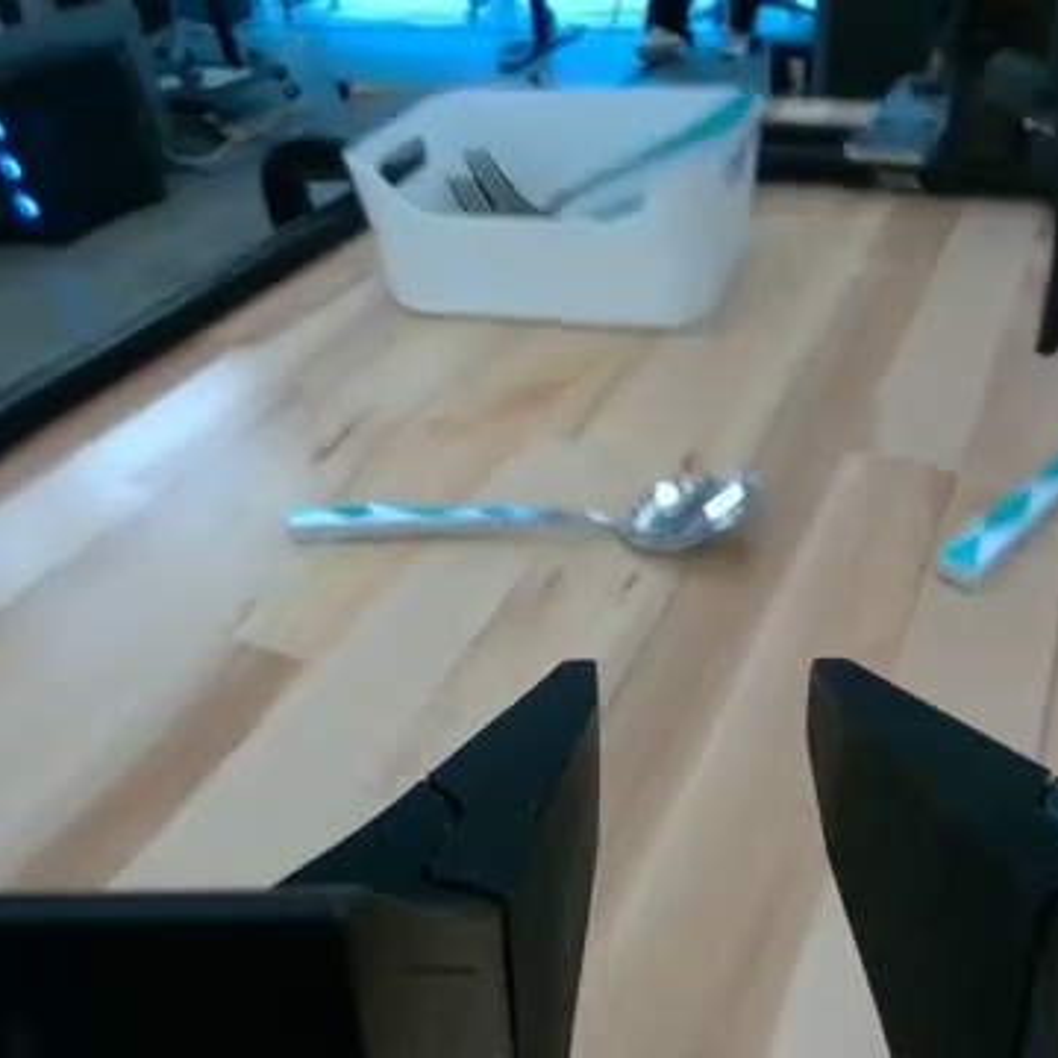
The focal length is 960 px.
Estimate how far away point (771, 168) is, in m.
0.630
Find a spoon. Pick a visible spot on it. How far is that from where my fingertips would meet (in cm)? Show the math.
Where the fingertips would meet: at (706, 704), depth ~ 11.0 cm
Spoon: at (689, 509), depth ~ 34.3 cm
Ahead = object depth - fingertip depth = 34.3 - 11.0 = 23.3 cm
Right of the fingertips ~ 1.5 cm
Down from the fingertips ~ -2.9 cm
Total distance = sqrt(ahead**2 + right**2 + down**2) = sqrt(23.3**2 + 1.5**2 + (-2.9)**2) = 23.5 cm
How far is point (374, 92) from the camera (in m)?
3.919
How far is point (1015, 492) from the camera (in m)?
0.352
